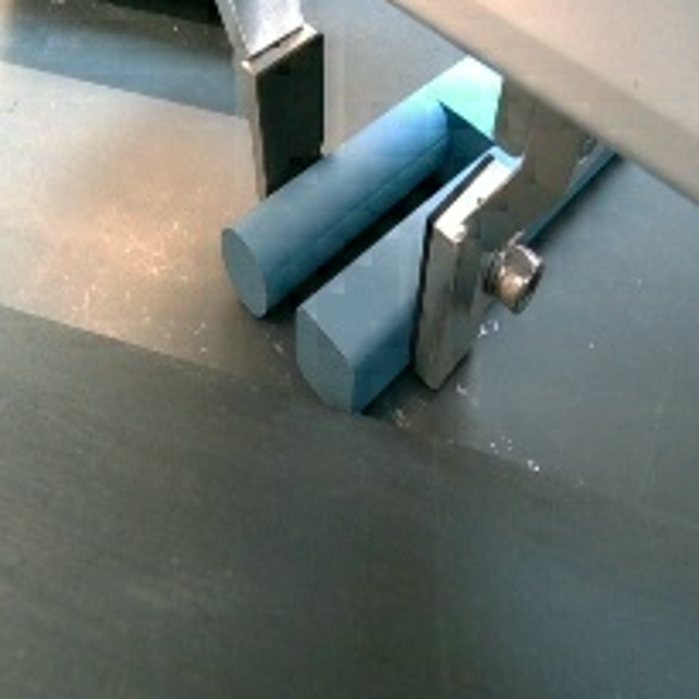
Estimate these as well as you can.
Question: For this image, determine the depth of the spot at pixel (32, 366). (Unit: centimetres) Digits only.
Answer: 9.8

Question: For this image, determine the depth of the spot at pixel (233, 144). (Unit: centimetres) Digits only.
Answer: 18.4

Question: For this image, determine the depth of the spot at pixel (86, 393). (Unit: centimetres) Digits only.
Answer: 9.1

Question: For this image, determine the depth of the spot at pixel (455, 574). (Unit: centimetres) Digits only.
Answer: 6.5

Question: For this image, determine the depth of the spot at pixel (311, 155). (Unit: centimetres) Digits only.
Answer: 15.7

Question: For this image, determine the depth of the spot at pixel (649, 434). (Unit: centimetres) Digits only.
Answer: 13.6

